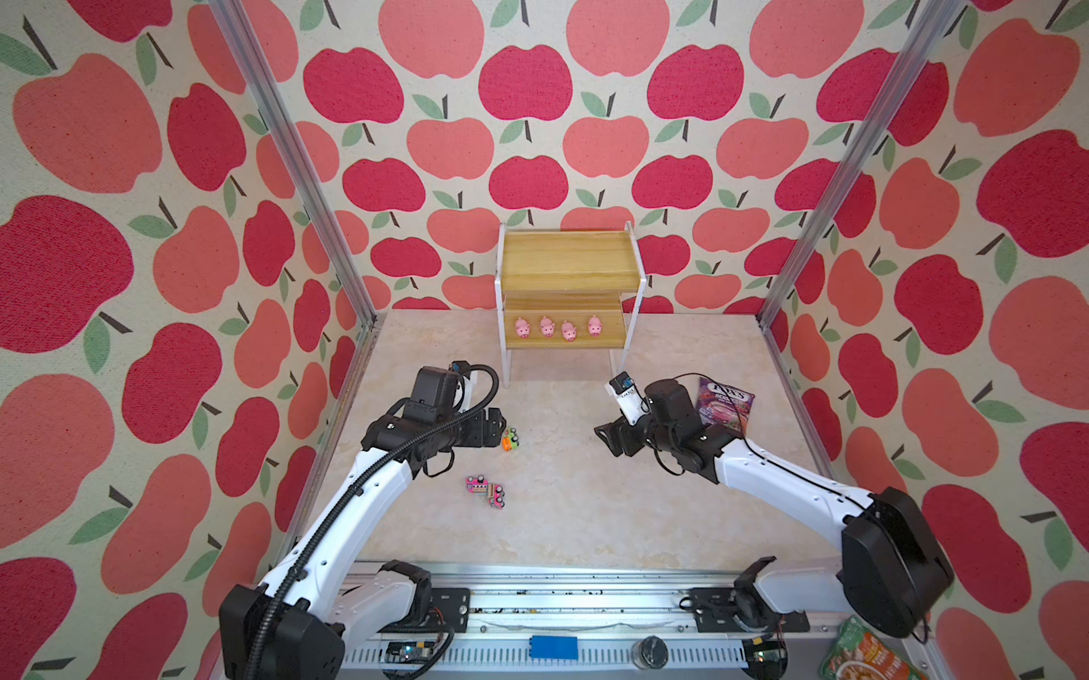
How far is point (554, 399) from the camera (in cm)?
105.9
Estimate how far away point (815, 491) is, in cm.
49.0
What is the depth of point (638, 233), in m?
1.070
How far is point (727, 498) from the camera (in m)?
0.894
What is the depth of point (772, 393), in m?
1.061
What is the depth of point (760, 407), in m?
1.033
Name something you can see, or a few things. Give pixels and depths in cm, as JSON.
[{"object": "pink pig toy", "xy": [522, 327], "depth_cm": 95.8}, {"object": "pink pig toy near shelf", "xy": [595, 325], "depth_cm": 96.3}, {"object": "pink green toy truck", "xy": [496, 492], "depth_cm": 87.4}, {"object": "pink toy car", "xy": [478, 485], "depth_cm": 88.5}, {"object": "wooden two-tier shelf", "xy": [572, 288], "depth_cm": 82.3}, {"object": "pink pig toy", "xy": [547, 326], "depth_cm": 95.9}]
